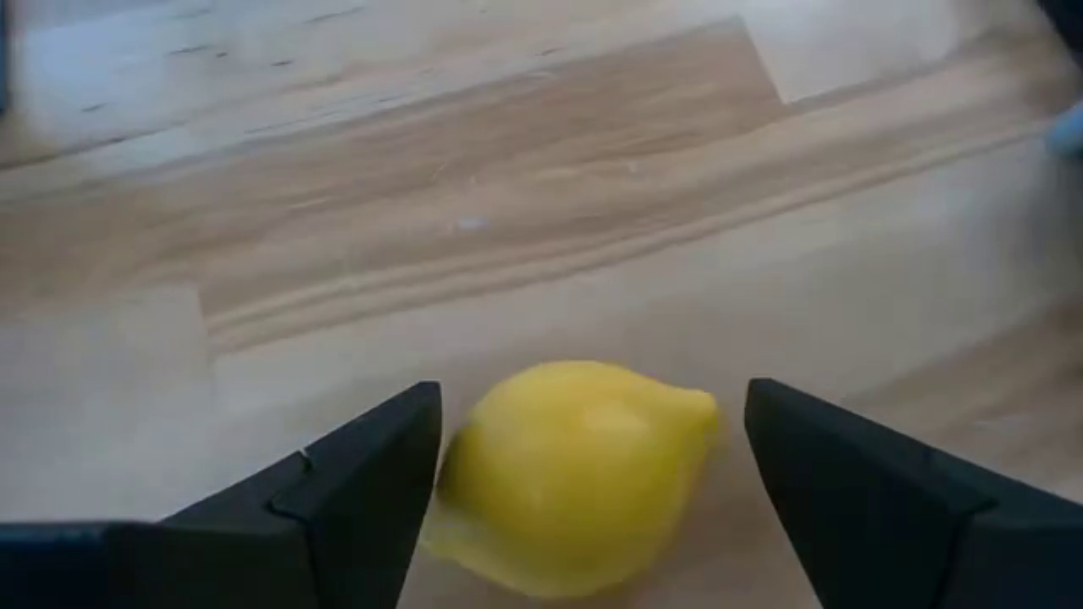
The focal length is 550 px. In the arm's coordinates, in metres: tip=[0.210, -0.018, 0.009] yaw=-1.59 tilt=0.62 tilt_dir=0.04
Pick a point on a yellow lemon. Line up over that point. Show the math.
Yellow lemon: pixel (576, 471)
Where the gripper would land: (605, 399)
Gap right in the image ~ -0.006 m
Gap up in the image ~ -0.013 m
Image right, in the arm's axes = (cos(yaw), sin(yaw)) = (cos(-1.59), sin(-1.59)) = (-0.019, -1.000)
Image up, in the arm's axes = (-sin(yaw), cos(yaw)) = (1.000, -0.019)
Move = gap right * image right + gap up * image up = -0.006 * (-0.019, -1.000) + (-0.013) * (1.000, -0.019) = (-0.013, 0.006) m
New position = tip + move = (0.210, -0.018) + (-0.013, 0.006) = (0.197, -0.012) m
Distance to move = sqrt((-0.013)**2 + 0.006**2) = 0.014 m
Already lined up (within 0.02 m)? 0.014 < 0.02, so yes
